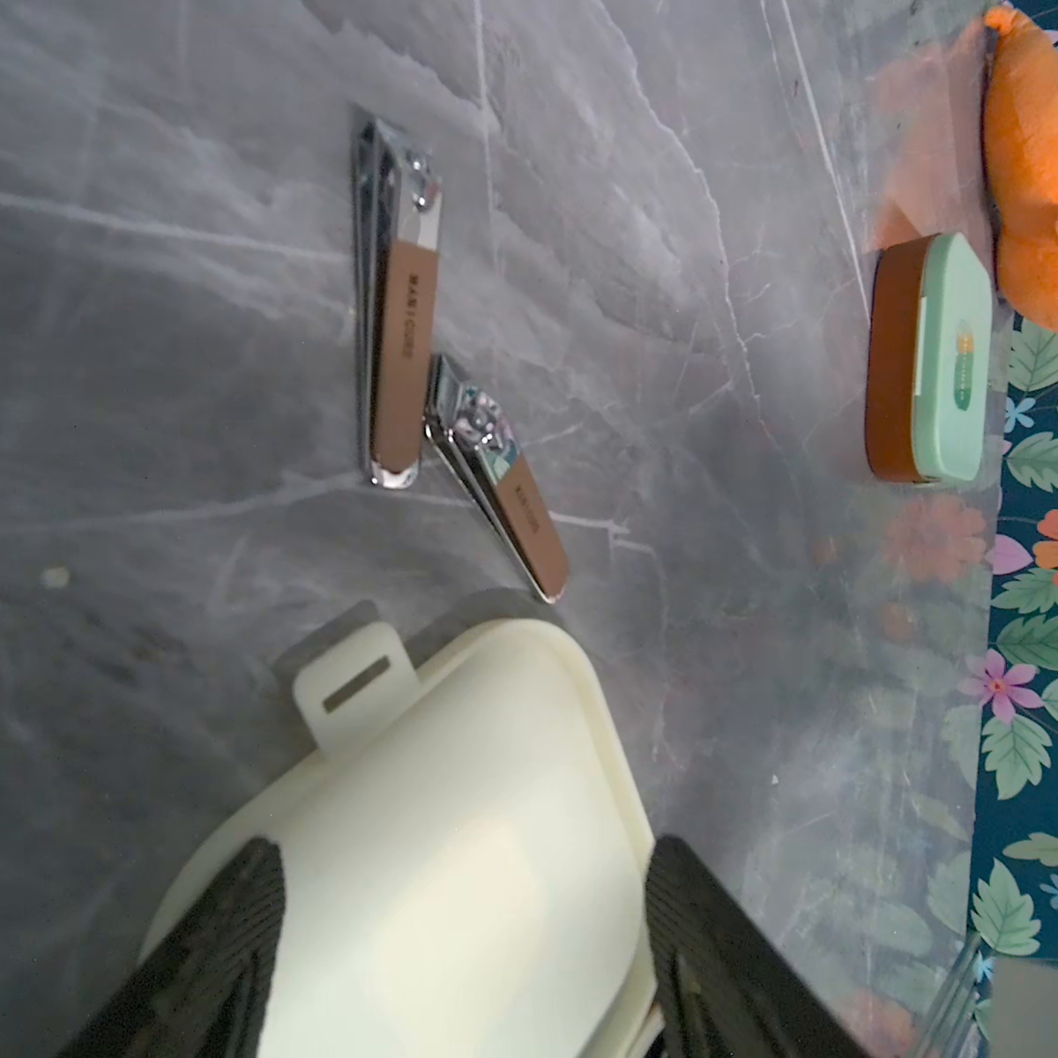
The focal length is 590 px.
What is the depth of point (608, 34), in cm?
14.9
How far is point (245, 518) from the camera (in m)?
0.096
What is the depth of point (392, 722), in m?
0.116
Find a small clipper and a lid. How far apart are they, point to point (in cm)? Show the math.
Small clipper: at (471, 431), depth ≈ 12.1 cm
Lid: at (953, 354), depth ≈ 28.4 cm
Difference in the image plane ≈ 24.0 cm
Depth difference = 28.4 - 12.1 = 16.3 cm
Distance = √(difference in the image plane² + depth difference²) = √(24.0² + 16.3²) = 29.0 cm
